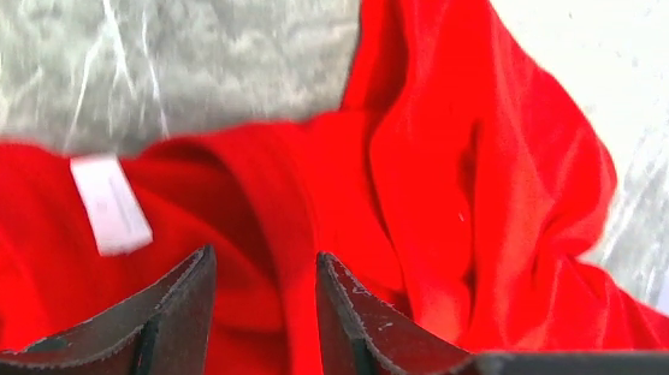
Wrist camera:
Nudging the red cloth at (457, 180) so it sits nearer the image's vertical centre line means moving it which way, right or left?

left

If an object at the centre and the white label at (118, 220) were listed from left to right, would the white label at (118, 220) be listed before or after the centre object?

before

